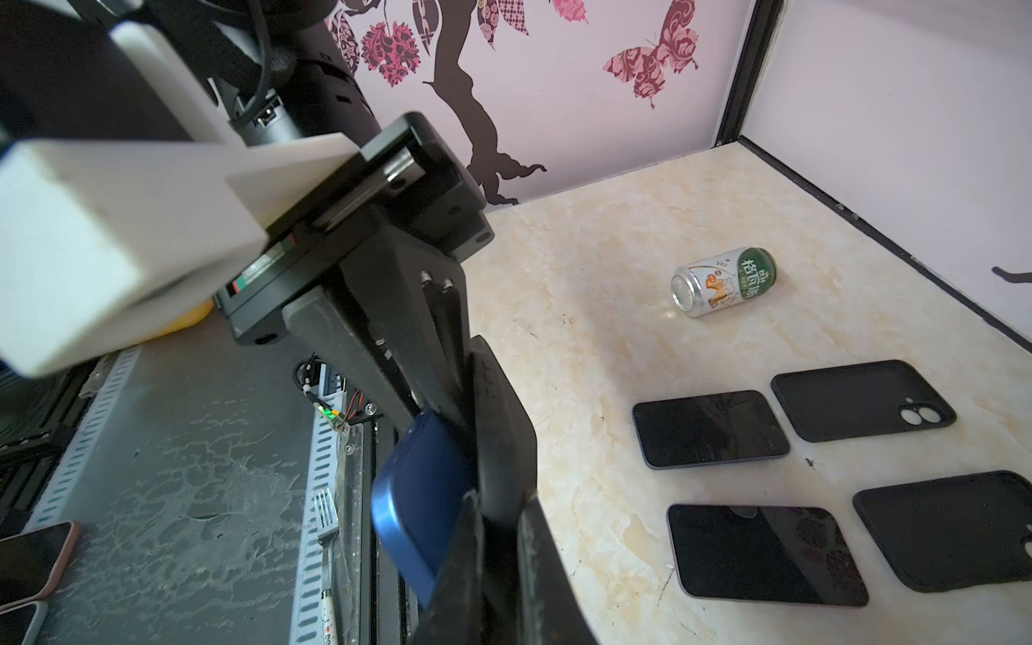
Which vertical line of a 3x3 composition grid lies farther from the black phone case at <847, 401>: left or right?
left
Suppose the photo fades out column by column, beginning on the left. Is the black phone case at <847, 401> gone before the middle of the picture?
no
